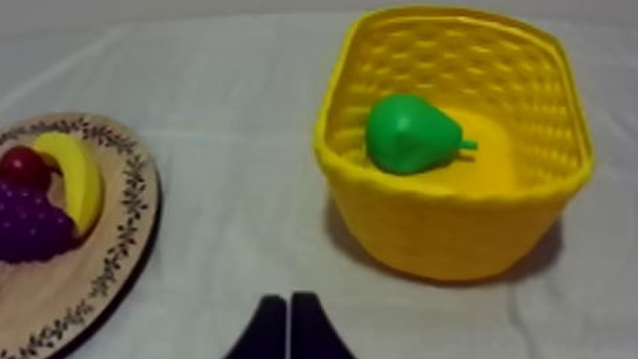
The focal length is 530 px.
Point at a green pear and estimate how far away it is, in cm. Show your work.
Position in the image: (413, 132)
Endpoints: (421, 98), (421, 172)
Apparent size = 172 - 98 = 74 px
Physical size ≈ 6.1 cm
Distance from the camera = focal length × physical size / apparent size = 530 × 6.1 / 74 = 43.7 cm
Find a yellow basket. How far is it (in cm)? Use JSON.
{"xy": [450, 225], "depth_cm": 29.4}
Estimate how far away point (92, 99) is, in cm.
53.8
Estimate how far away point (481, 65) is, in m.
0.439
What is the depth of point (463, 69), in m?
0.447
